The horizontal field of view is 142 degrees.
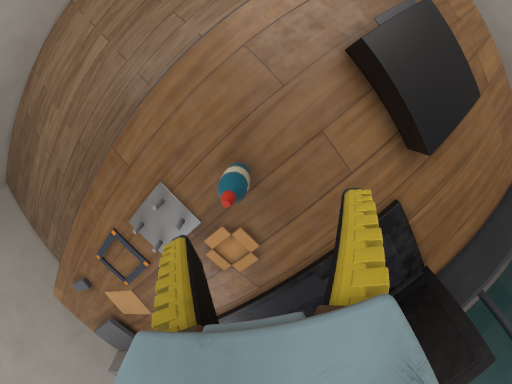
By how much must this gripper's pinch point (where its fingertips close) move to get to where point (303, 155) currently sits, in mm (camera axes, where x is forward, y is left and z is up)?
(352, -109, 116)

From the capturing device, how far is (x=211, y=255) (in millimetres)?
587

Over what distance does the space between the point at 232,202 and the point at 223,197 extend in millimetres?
18

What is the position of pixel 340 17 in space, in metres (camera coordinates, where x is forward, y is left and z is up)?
(0.357, -0.212, 0.438)

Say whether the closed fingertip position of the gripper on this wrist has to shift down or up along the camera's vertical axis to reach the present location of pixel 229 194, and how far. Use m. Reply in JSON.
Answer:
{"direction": "up", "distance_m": 0.023}

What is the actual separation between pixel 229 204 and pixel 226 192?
26 millimetres

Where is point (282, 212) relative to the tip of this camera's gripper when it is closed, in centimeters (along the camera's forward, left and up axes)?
(40.6, -6.3, -2.7)

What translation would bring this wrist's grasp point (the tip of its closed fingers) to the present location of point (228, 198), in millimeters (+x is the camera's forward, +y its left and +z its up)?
(206, 53, 16)

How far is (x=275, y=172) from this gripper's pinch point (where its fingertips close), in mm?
379

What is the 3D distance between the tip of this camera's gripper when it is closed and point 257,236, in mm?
446

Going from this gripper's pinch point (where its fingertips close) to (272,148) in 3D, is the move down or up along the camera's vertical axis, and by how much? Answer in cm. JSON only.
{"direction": "up", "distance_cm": 13.1}

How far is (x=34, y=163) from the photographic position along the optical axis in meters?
1.266

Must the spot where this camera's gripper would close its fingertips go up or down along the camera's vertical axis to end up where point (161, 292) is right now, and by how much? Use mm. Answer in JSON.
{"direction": "down", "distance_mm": 22}

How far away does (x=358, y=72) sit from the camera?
1.339ft

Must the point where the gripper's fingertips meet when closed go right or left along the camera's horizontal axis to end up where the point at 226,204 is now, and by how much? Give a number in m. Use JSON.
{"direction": "left", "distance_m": 0.056}

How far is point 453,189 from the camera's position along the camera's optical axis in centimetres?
50.0

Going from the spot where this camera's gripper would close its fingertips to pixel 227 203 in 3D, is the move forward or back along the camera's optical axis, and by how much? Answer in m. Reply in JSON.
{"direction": "forward", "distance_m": 0.199}

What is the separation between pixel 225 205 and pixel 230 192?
0.028 m

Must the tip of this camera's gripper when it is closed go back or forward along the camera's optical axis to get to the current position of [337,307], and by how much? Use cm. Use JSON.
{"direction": "back", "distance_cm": 8.7}

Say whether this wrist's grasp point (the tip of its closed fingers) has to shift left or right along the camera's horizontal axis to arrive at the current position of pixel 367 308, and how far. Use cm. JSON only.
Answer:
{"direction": "right", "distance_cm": 1.9}
